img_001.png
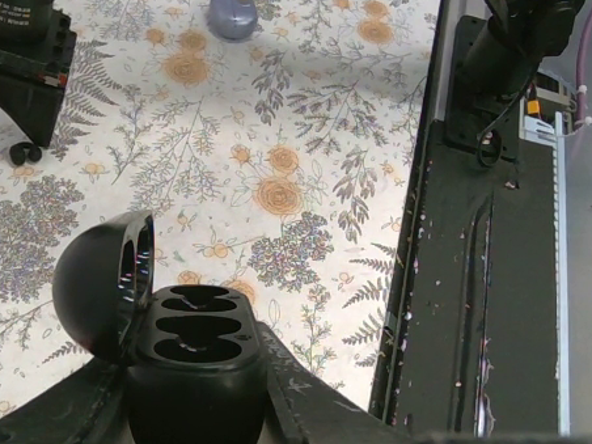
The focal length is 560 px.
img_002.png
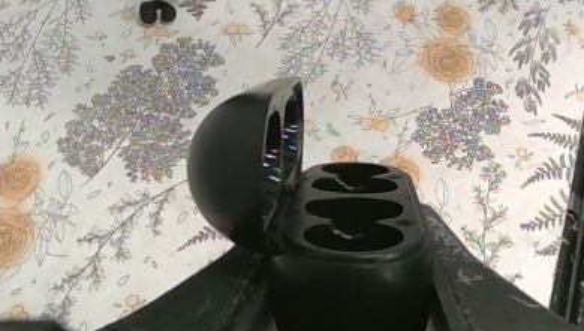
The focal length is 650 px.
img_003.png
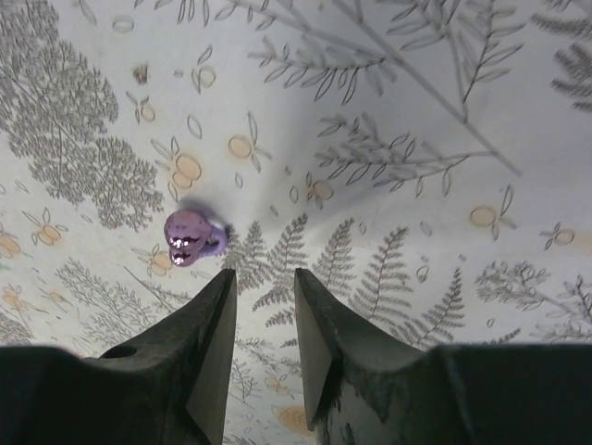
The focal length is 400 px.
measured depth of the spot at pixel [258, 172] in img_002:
11 centimeters.
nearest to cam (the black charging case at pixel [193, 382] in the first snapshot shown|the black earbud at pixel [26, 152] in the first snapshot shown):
The black charging case.
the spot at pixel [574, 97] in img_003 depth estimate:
11 centimeters.
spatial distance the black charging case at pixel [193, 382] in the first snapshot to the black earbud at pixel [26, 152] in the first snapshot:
44 centimeters.
